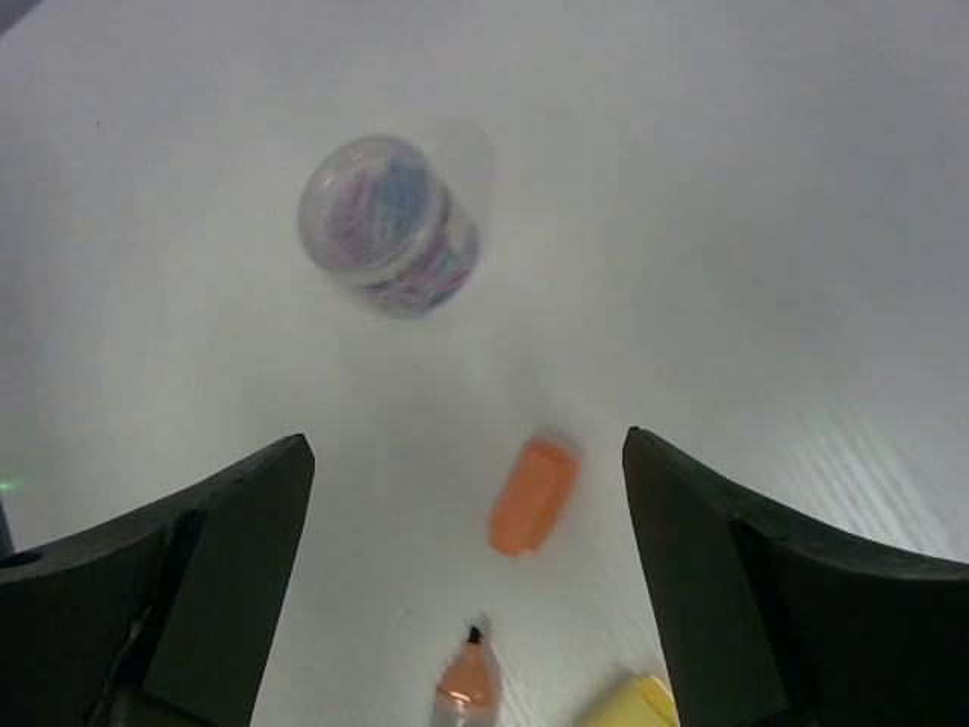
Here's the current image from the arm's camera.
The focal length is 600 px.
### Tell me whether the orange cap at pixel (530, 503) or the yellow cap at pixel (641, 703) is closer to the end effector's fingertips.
the orange cap

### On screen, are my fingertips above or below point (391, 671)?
above

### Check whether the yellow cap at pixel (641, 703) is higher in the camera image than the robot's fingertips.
no

